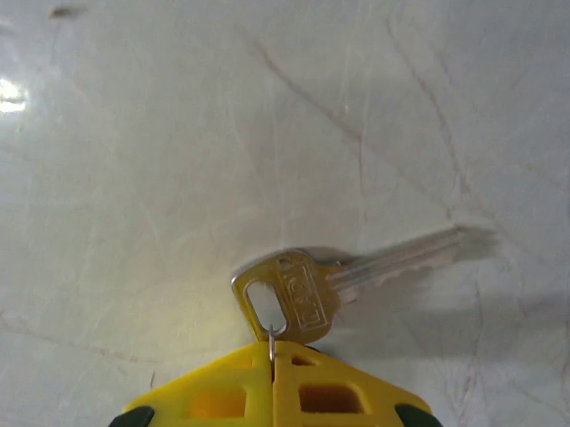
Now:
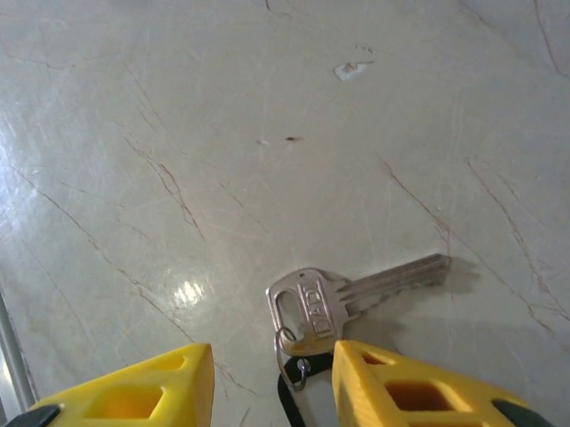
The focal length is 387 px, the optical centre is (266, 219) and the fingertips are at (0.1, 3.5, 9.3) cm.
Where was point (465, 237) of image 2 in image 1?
[381, 144]
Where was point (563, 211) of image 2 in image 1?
[503, 90]
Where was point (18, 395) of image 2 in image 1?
out of view
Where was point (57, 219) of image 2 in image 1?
out of view
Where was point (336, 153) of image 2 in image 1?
[166, 35]
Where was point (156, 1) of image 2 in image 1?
out of view
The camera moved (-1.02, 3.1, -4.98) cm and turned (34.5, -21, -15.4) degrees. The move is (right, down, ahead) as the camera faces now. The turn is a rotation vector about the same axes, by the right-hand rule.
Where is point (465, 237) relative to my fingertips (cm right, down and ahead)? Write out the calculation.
Same point in image 1: (381, 144)
Lens distortion: small
With the camera's turn undone = (381, 144) rotated by (-34.5, 21, 15.4) degrees = (576, 471)
Parallax in y = 471 - 237 = 234 px
Pixels from centre = 471 - 219 = 252 px
Depth = (focal length · move down - pixels from centre · move ahead) / parallax = (387 · 3.1 - 252 · (-4.98)) / 234 = (1199.7 - (-1254.96)) / 234 = 2454.66 / 234 = 10.5 cm
Right of the camera = (x - centre x) · depth / focal length = (465 - 266) · 10.5 / 387 = 5.4 cm
Down from the camera = (y - centre y) · depth / focal length = (237 - 219) · 10.5 / 387 = 0.5 cm
From the fingertips = (right, down, depth) - fingertips = (5.4, 0.5, 10.5) - (0.1, 3.5, 9.3) = (5.3, -3.0, 1.2) cm
Between the fingers? no
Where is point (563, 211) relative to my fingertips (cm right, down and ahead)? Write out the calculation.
Same point in image 1: (503, 90)
Lens distortion: small
With the camera's turn undone = (503, 90) rotated by (-34.5, 21, 15.4) degrees = (793, 455)
Parallax in y = 455 - 211 = 244 px
Pixels from centre = 455 - 219 = 236 px
Depth = (focal length · move down - pixels from centre · move ahead) / parallax = (387 · 3.1 - 236 · (-4.98)) / 244 = (1199.7 - (-1175.28)) / 244 = 2374.98 / 244 = 9.7 cm
Right of the camera = (x - centre x) · depth / focal length = (563 - 266) · 9.7 / 387 = 7.4 cm
Down from the camera = (y - centre y) · depth / focal length = (211 - 219) · 9.7 / 387 = -0.2 cm
From the fingertips = (right, down, depth) - fingertips = (7.4, -0.2, 9.7) - (0.1, 3.5, 9.3) = (7.3, -3.7, 0.4) cm
Between the fingers? no
